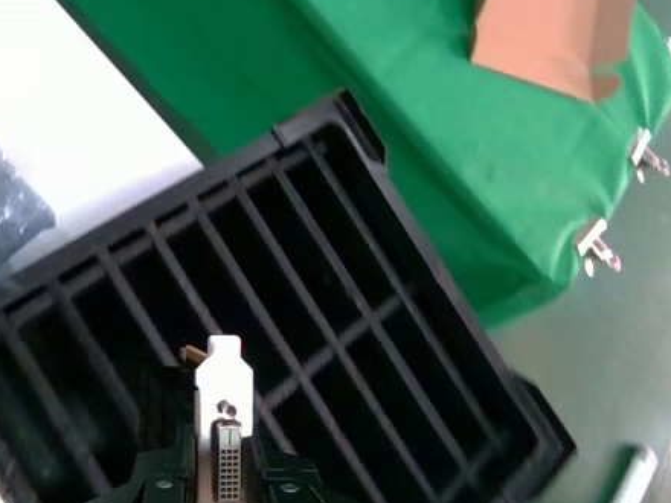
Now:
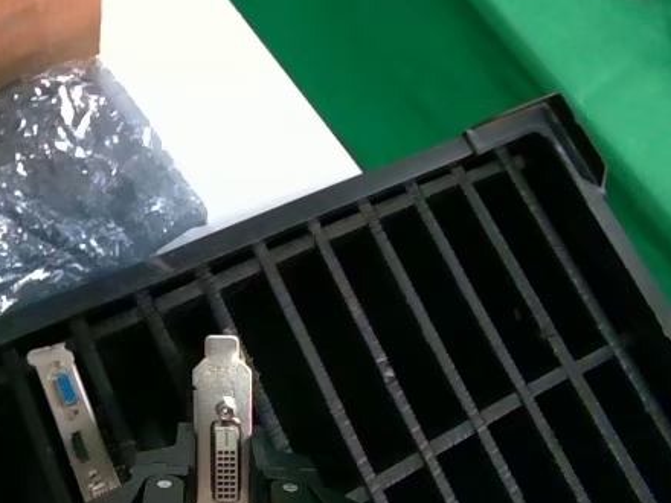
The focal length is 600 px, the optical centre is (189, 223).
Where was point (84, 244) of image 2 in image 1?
out of view
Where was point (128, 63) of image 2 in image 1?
out of view
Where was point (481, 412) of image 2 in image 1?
[303, 366]
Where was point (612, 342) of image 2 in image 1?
[400, 291]
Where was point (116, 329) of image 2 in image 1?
out of view
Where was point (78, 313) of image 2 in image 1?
out of view
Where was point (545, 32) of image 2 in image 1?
[345, 14]
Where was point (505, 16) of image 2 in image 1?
[311, 0]
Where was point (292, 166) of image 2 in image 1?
[130, 160]
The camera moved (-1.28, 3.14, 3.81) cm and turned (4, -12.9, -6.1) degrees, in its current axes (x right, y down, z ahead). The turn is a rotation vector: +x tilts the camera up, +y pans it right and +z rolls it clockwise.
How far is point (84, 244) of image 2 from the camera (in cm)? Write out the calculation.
Same point in image 1: out of view, so can't triangulate
Estimated depth ~ 41.5 cm
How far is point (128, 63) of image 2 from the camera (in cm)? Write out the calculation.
Same point in image 1: out of view, so can't triangulate
Estimated depth ~ 53.1 cm
